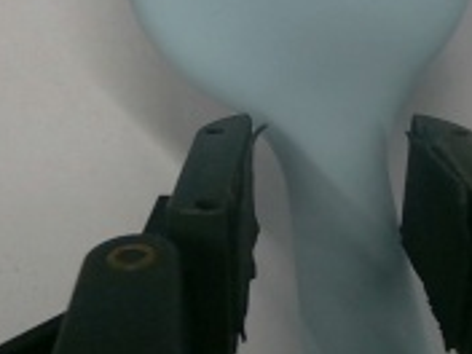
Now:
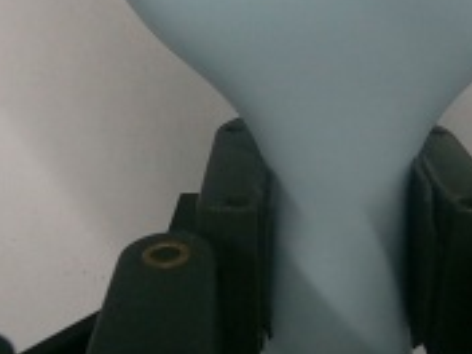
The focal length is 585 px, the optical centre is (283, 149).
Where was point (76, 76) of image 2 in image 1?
out of view
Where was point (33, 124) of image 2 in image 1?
out of view
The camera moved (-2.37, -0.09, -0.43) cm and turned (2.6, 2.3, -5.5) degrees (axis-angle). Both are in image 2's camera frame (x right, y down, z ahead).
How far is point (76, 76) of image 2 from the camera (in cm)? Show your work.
In image 1: out of view, so can't triangulate
Estimated depth ≈ 15.1 cm
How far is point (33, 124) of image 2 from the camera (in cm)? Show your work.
In image 1: out of view, so can't triangulate
Estimated depth ≈ 14.8 cm
